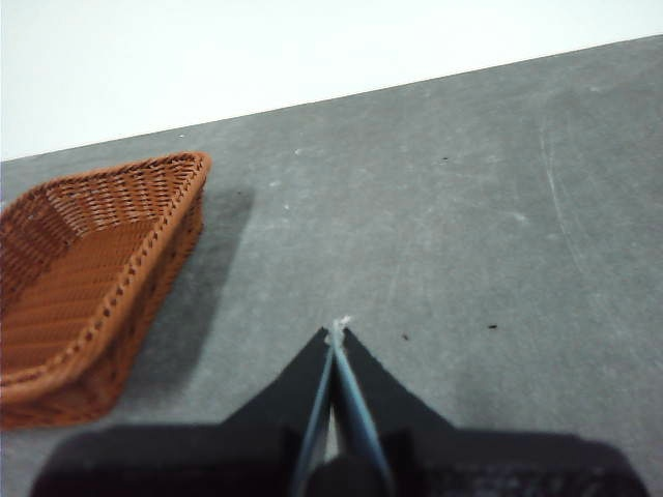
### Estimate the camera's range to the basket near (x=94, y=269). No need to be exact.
Estimated at 42cm.

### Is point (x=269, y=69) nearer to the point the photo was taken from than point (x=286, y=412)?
No.

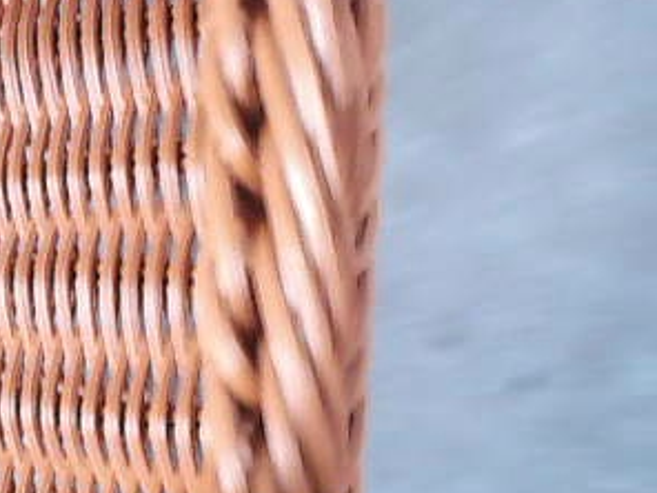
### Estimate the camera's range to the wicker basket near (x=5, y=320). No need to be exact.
Estimated at 21cm.

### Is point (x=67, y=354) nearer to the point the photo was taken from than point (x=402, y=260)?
Yes.

